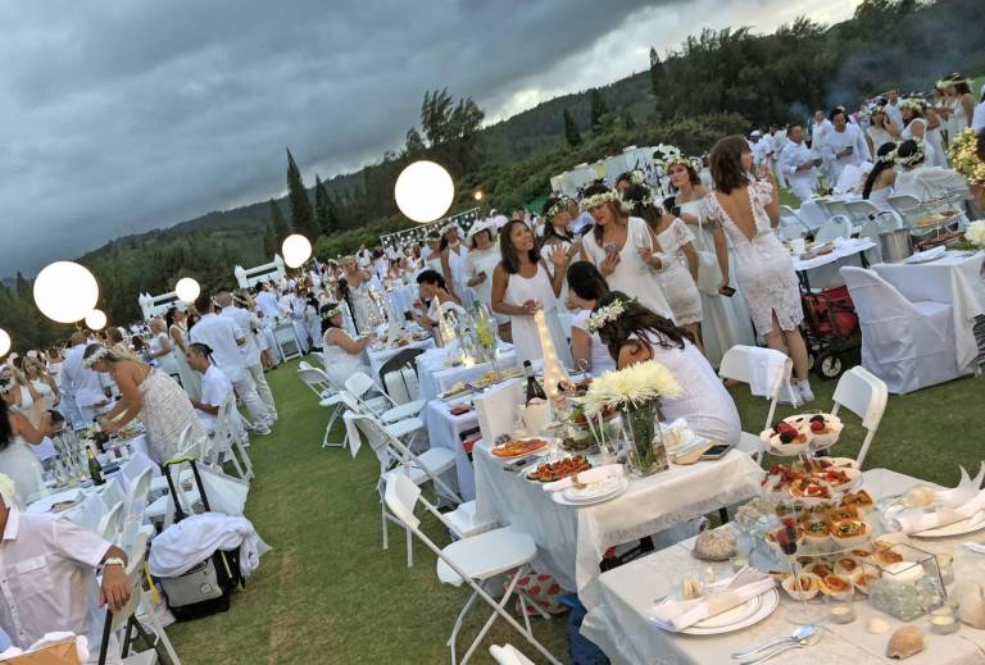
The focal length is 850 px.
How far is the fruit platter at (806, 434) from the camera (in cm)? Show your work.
Edge pixels: (761, 441), (843, 426)
Real span ~ 24.8 cm
Span in the image = sqrt((843 - 761)**2 + (441 - 426)**2) = 83 px
Depth = focal length * real span / span in the image = 850 * 24.8 / 83 = 254.0 cm
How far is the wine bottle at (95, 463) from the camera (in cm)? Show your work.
Edge pixels: (88, 445), (100, 485)
Real span ~ 32.7 cm
Span in the image = sqrt((100 - 88)**2 + (485 - 445)**2) = 42 px
Depth = focal length * real span / span in the image = 850 * 32.7 / 42 = 661.8 cm
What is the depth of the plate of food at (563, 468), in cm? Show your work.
Edge pixels: (526, 477), (588, 461)
Real span ~ 26.2 cm
Span in the image = sqrt((588 - 526)**2 + (477 - 461)**2) = 64 px
Depth = focal length * real span / span in the image = 850 * 26.2 / 64 = 348.0 cm
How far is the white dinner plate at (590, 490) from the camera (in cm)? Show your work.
Edge pixels: (552, 498), (629, 484)
Real span ~ 28.1 cm
Span in the image = sqrt((629 - 552)**2 + (498 - 484)**2) = 78 px
Depth = focal length * real span / span in the image = 850 * 28.1 / 78 = 306.2 cm
